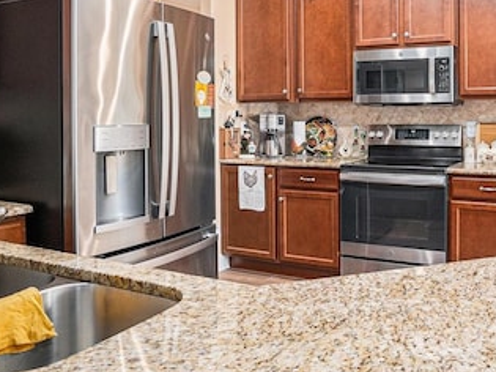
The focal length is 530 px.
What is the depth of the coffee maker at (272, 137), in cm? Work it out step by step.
Edges: (272, 112), (273, 157)
True size ≈ 39.8 cm
Apparent size = √((273 - 272)² + (157 - 112)²) = 45 px
Distance = focal length · true size / apparent size = 530 · 39.8 / 45 = 468.8 cm
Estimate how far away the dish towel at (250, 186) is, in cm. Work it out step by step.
Edges: (250, 165), (252, 211)
True size ≈ 36.0 cm
Apparent size = √((252 - 250)² + (211 - 165)²) = 46 px
Distance = focal length · true size / apparent size = 530 · 36.0 / 46 = 414.8 cm
